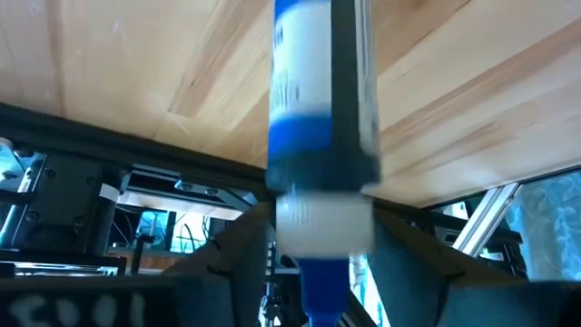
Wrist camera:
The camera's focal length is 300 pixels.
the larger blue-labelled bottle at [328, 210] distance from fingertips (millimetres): 28
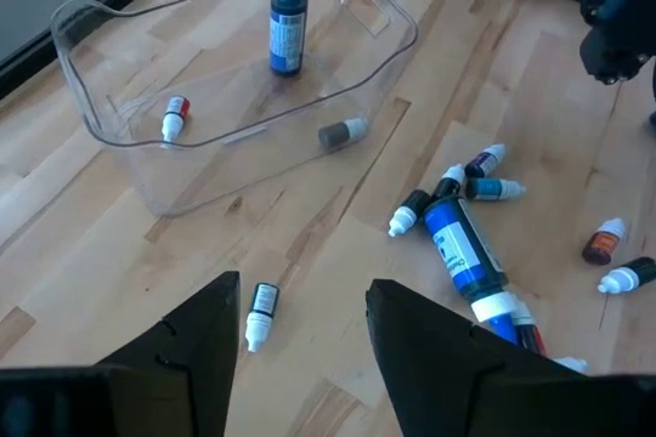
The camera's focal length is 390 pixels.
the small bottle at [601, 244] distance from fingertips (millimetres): 321
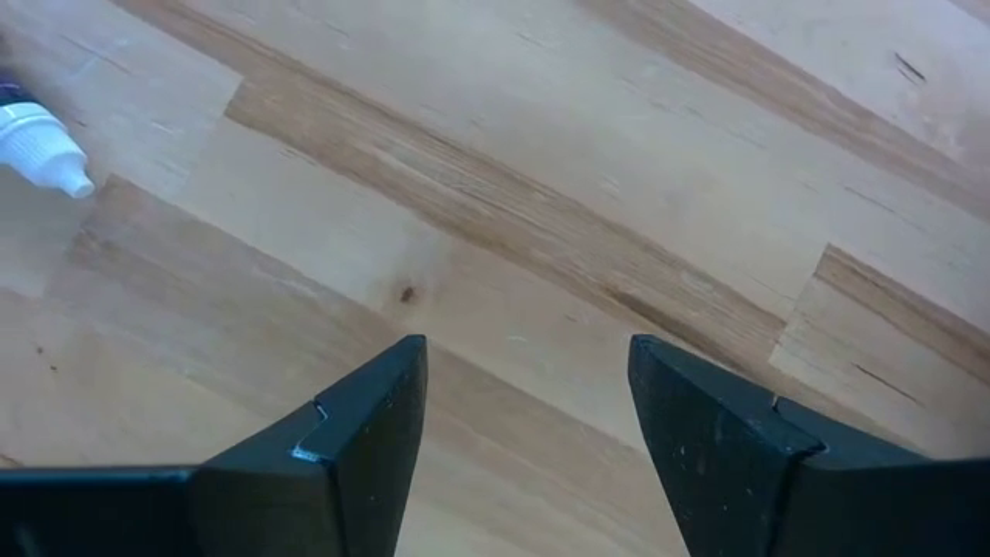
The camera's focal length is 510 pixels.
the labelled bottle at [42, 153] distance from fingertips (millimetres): 141
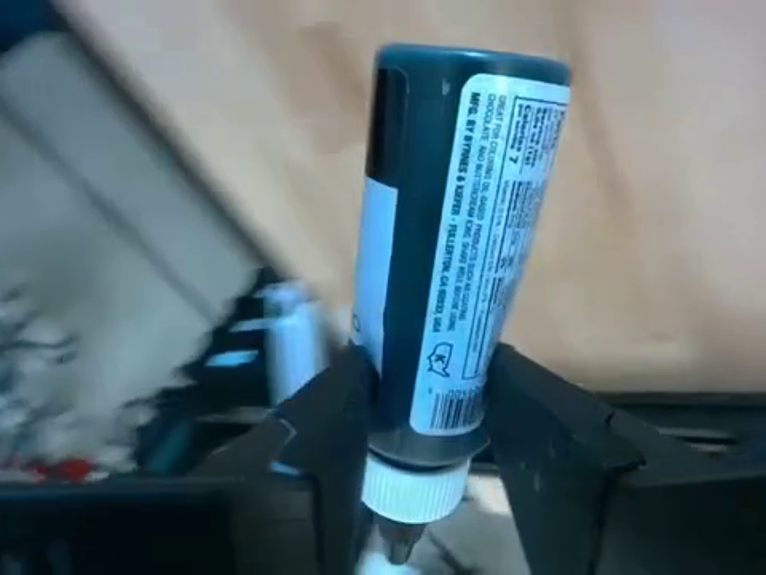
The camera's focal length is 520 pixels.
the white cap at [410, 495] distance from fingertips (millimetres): 24
